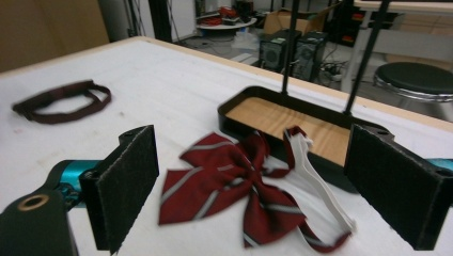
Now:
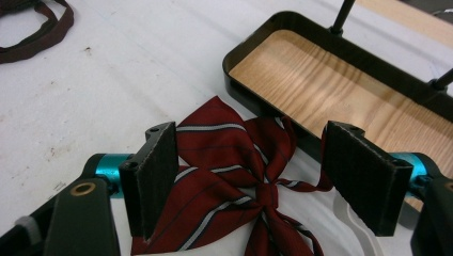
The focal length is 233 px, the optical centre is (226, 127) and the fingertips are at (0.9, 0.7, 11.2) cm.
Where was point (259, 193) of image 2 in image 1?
[248, 175]
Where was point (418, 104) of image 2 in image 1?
[342, 127]
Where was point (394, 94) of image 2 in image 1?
[327, 124]
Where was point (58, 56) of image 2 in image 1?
[99, 118]
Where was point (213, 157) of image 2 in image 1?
[214, 162]
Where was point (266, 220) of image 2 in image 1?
[256, 190]
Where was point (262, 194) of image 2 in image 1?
[250, 175]
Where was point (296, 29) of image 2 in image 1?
[260, 96]
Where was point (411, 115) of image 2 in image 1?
[340, 133]
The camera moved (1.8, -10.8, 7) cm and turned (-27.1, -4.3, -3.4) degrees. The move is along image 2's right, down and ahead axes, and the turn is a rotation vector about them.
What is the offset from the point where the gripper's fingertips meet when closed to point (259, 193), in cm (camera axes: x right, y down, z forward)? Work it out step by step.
In image 1: (248, 175)
Lens distortion: small
Corrected for the turn = (248, 175) rotated by (27.1, 4.3, 3.4) degrees = (267, 64)
Disparity in y = 64 − 193 = -129 px
Pixels from centre = 64 − 127 = -63 px
Depth = (focal length × move down − pixels from centre × move ahead) / disparity = (233 × (-10.8) − (-63) × 7) / (-129) = (-2516.4 − (-441)) / (-129) = -2075.4 / (-129) = 16.1 cm
Right of the camera = (x − centre x) × depth / focal length = (259 − 226) × 16.1 / 233 = 2.3 cm
Down from the camera = (y − centre y) × depth / focal length = (193 − 127) × 16.1 / 233 = 4.6 cm
From the fingertips = (right, down, depth) − fingertips = (2.3, 4.6, 16.1) − (0.9, 0.7, 11.2) = (1.4, 3.9, 4.9) cm
Between the fingers? no
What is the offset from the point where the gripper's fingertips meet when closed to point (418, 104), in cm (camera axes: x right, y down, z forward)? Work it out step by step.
In image 1: (342, 127)
Lens distortion: small
Corrected for the turn = (342, 127) rotated by (27.1, 4.3, 3.4) degrees = (384, 14)
Disparity in y = 14 − 104 = -90 px
Pixels from centre = 14 − 127 = -113 px
Depth = (focal length × move down − pixels from centre × move ahead) / disparity = (233 × (-10.8) − (-113) × 7) / (-90) = (-2516.4 − (-791)) / (-90) = -1725.4 / (-90) = 19.2 cm
Right of the camera ≈ 16.0 cm
Down from the camera ≈ -2.0 cm
From the fingertips = (right, down, depth) − fingertips = (16.0, -2.0, 19.2) − (0.9, 0.7, 11.2) = (15.1, -2.7, 8.0) cm
Between the fingers? no
